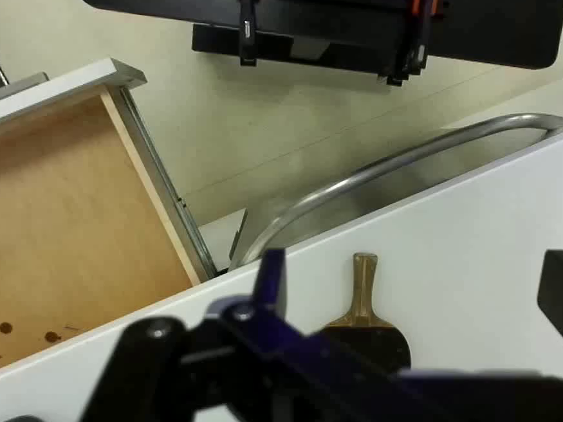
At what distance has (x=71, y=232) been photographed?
745 mm

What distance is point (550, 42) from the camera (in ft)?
1.936

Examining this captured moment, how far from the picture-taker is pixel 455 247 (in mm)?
614

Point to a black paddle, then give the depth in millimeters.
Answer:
[364, 291], 591 millimeters

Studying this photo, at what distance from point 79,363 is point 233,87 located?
2.849ft

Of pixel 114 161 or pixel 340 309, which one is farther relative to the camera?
pixel 114 161

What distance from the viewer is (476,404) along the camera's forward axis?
0.084 m

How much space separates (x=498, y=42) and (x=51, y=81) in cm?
56.8

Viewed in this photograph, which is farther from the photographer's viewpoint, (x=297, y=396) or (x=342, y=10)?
(x=342, y=10)

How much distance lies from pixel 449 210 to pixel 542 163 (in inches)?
5.54

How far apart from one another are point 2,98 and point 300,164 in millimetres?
815

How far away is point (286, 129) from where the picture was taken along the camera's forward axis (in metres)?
1.318

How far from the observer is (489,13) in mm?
580

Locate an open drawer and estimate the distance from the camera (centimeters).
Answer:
(50, 239), 74.6 centimeters

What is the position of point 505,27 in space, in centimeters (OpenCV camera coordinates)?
(28.7, -23.6, 58.5)

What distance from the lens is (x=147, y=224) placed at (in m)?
0.747

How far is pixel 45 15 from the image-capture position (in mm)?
1247

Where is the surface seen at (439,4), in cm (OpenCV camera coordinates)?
(19.7, -25.8, 57.6)

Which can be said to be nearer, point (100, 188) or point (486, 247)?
point (486, 247)
